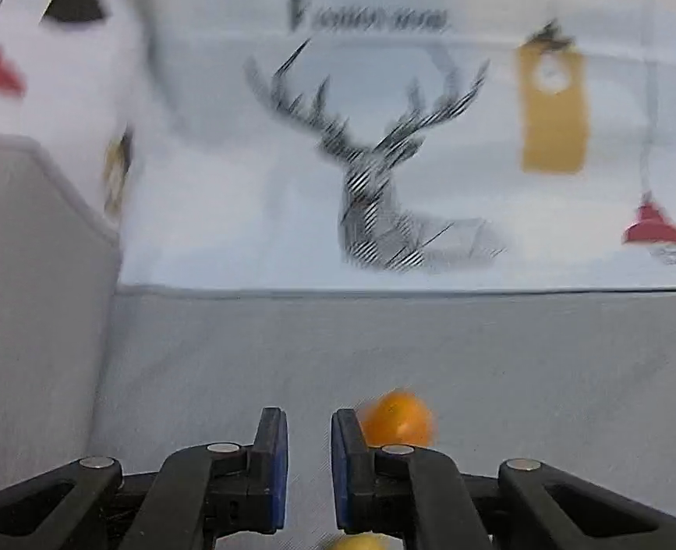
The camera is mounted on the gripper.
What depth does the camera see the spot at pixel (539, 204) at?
About 0.454 meters from the camera.

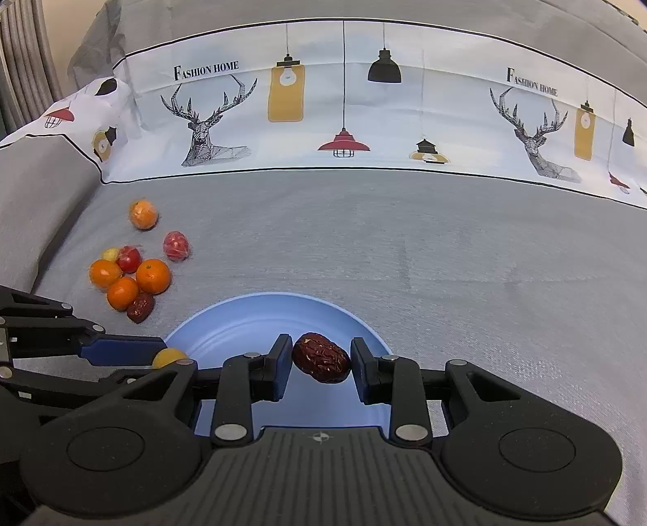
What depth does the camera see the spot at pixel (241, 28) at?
About 0.416 meters from the camera.

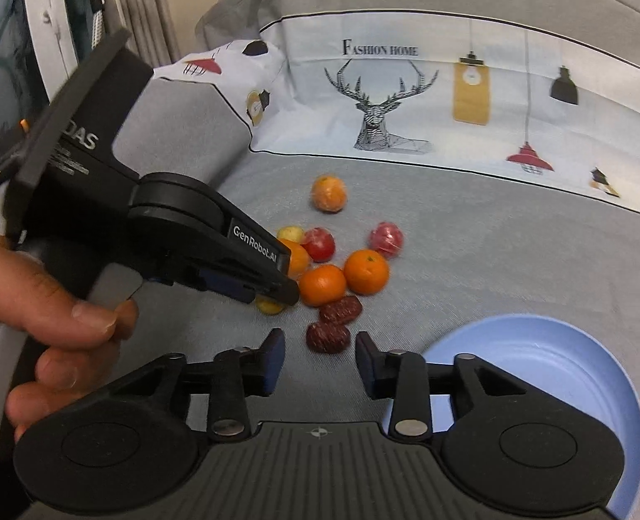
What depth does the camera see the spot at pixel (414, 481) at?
About 0.042 meters from the camera.

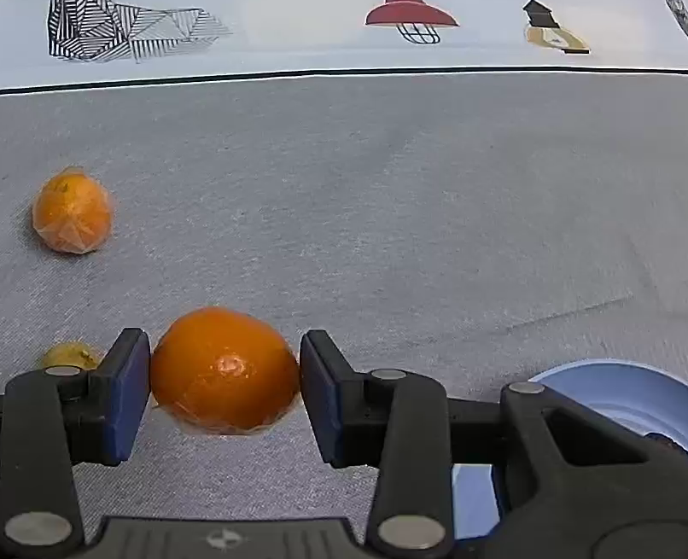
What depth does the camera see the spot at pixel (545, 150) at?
About 0.414 meters from the camera.

